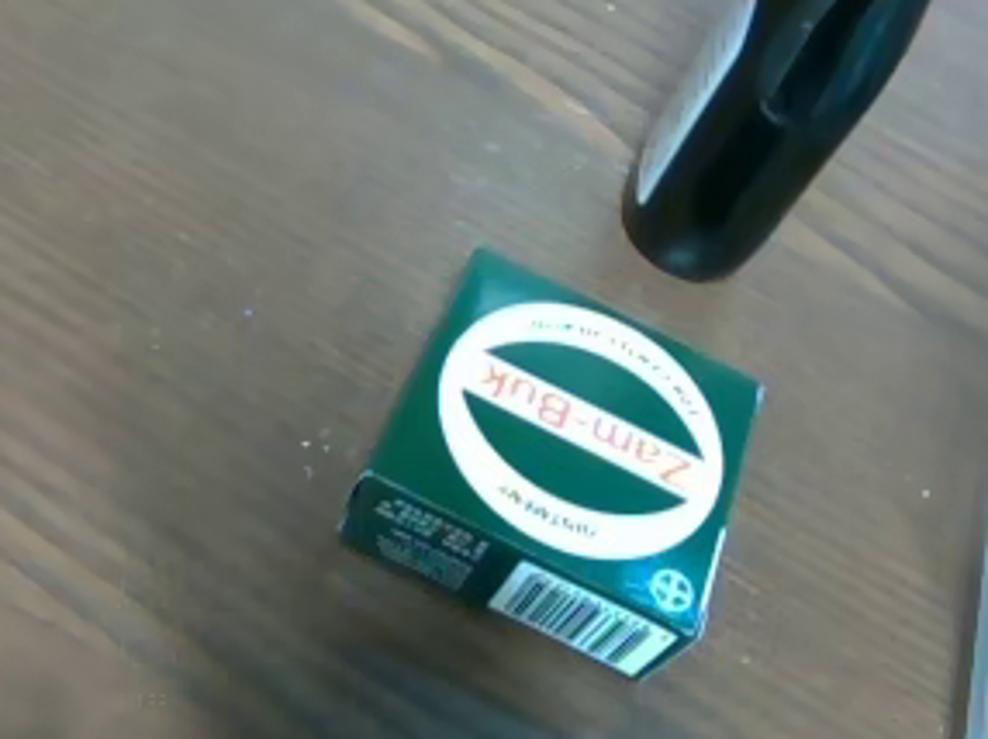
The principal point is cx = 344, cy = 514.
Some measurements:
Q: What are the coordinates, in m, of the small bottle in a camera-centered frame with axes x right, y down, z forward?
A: (0.087, -0.086, 0.220)
